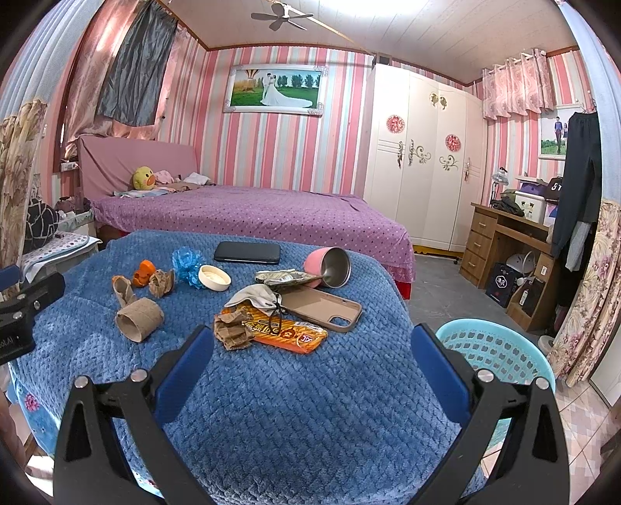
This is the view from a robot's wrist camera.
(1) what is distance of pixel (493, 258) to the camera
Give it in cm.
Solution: ~168.5 cm.
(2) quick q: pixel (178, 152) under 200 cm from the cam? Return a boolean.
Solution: False
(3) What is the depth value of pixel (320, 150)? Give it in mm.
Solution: ~2872 mm.
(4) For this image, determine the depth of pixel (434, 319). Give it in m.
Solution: ~1.297 m.
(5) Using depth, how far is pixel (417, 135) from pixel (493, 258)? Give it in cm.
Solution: ~152.1 cm.
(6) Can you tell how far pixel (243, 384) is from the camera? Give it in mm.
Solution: ~219 mm.
